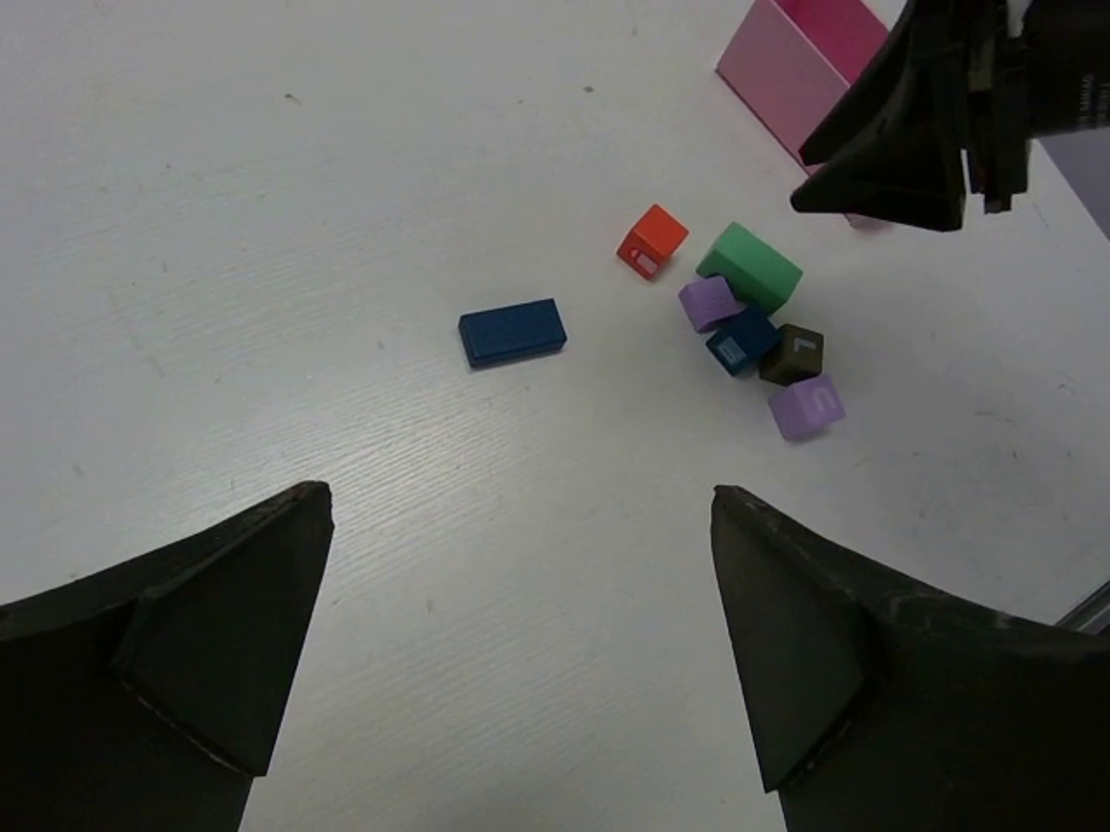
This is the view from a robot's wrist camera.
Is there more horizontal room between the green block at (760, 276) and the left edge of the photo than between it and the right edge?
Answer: Yes
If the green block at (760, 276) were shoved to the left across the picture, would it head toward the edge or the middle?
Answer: The middle
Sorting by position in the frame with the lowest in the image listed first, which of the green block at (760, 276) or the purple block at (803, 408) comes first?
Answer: The purple block
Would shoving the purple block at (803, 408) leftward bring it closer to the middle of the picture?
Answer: Yes
